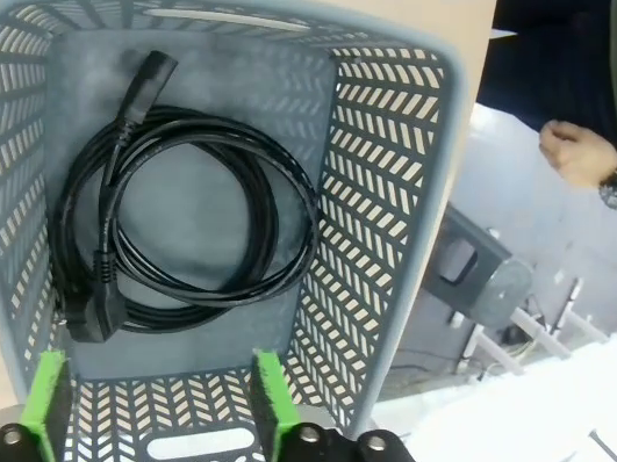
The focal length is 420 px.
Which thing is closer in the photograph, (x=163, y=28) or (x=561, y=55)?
(x=163, y=28)

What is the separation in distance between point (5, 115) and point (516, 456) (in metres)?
1.116

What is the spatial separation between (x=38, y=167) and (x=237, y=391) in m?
0.245

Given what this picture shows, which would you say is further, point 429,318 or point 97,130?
point 429,318

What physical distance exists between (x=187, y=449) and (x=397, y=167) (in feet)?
0.823

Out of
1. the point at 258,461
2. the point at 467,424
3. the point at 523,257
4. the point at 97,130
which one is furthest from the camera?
the point at 523,257

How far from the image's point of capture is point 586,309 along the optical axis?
2411 mm

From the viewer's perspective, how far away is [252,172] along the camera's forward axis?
0.984ft

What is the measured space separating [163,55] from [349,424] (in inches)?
11.36

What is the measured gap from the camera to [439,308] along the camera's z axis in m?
1.774

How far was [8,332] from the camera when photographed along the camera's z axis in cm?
15.7

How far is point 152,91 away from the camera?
235 mm

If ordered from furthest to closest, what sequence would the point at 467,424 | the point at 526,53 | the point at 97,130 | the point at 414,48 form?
the point at 467,424 > the point at 526,53 > the point at 97,130 > the point at 414,48

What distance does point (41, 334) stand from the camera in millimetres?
217

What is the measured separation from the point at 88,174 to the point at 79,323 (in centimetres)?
9.8

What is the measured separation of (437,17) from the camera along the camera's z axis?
0.300 meters

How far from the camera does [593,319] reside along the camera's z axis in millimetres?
2522

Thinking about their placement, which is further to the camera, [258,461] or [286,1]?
[258,461]

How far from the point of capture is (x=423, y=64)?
0.212m

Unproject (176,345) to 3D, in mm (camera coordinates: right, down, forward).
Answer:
(-113, 98, 340)

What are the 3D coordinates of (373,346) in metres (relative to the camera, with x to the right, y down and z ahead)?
(0.044, 0.077, 0.271)

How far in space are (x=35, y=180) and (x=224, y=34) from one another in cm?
15.4

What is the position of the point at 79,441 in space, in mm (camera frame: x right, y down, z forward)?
(-170, 156, 253)
